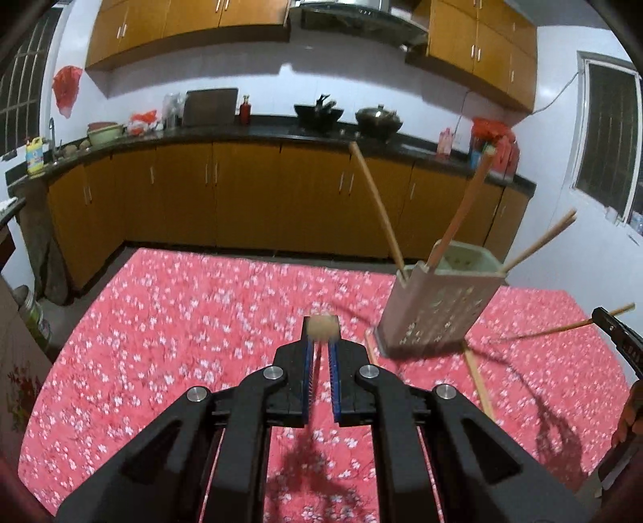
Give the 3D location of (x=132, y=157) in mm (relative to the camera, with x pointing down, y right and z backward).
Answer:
(-637, -1153, -1096)

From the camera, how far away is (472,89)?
1.464 m

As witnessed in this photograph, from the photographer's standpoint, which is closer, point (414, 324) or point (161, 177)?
point (414, 324)

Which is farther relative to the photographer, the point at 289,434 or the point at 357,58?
the point at 357,58

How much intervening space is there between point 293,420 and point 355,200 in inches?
56.27

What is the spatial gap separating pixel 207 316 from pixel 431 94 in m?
2.153

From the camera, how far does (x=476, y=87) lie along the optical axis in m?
1.357

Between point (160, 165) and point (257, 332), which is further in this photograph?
point (160, 165)

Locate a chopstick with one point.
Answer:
[320, 326]

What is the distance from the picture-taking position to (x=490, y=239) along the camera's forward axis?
5.399 ft

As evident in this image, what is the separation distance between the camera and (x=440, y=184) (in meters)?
1.389

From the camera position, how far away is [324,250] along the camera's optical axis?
5.244ft

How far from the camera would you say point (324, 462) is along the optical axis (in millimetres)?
180

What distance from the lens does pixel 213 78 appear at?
135.7 cm

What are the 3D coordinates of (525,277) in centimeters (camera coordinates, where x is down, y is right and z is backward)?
(13.4, 168.0, -152.0)

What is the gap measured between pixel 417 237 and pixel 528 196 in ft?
3.676

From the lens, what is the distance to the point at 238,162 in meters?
1.226

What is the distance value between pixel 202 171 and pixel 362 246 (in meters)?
1.092
